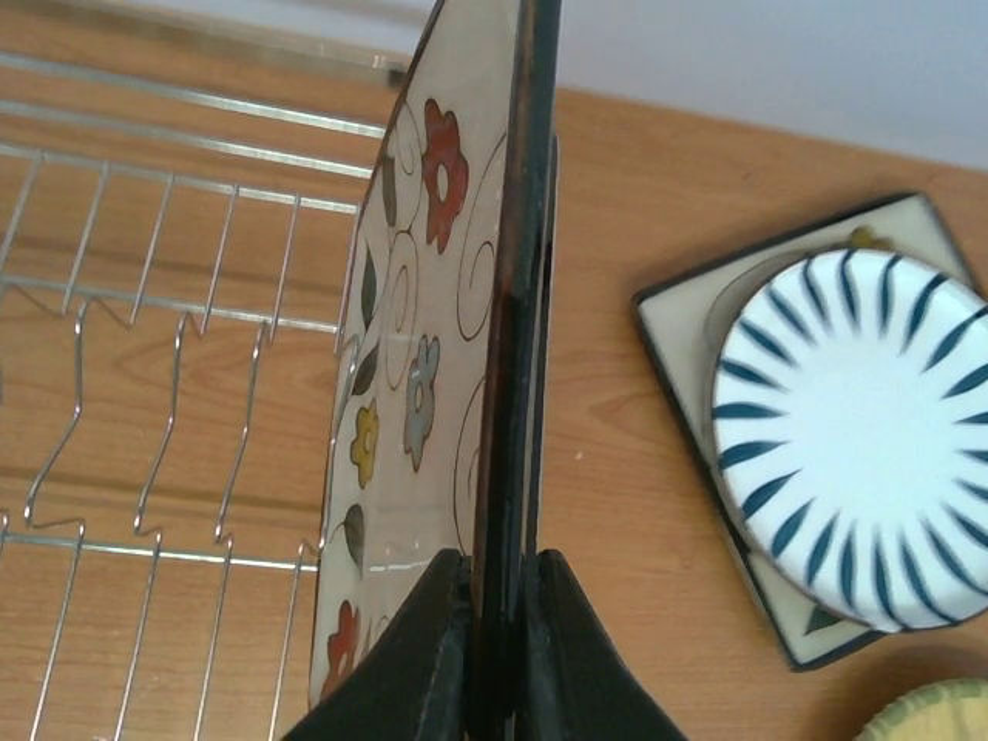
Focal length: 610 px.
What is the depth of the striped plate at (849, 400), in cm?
32.7
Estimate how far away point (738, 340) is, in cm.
32.2
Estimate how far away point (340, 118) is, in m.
0.333
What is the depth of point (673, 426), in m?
0.330
